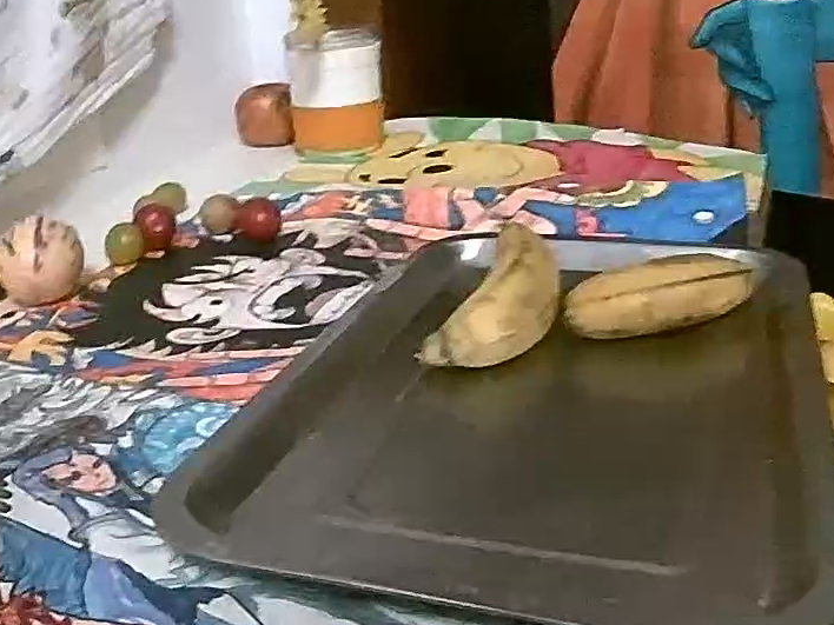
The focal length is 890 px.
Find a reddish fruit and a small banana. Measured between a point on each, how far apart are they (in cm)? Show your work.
Reddish fruit: at (152, 220), depth: about 53.9 cm
Small banana: at (505, 316), depth: about 34.6 cm
Gap in the image plane: about 20.0 cm
Depth gap = 53.9 - 34.6 = 19.3 cm
Straight-line distance = sqrt(gap in the image plane^2 + depth gap^2) = sqrt(20.0^2 + 19.3^2) = 27.8 cm
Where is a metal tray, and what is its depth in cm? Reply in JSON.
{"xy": [591, 486], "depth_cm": 27.7}
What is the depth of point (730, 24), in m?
0.768
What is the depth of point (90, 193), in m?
0.671
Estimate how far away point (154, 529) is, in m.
0.265
